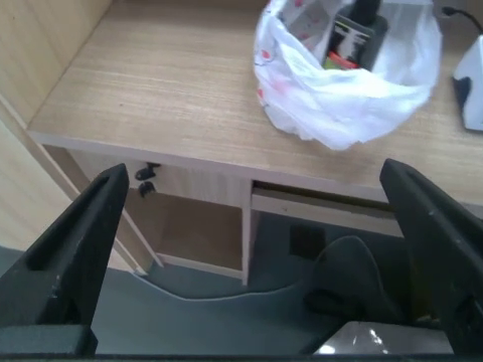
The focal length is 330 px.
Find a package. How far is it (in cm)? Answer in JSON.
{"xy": [339, 107], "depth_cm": 31.7}
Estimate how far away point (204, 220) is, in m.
1.023
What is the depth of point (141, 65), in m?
0.522
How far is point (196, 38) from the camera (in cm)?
55.3
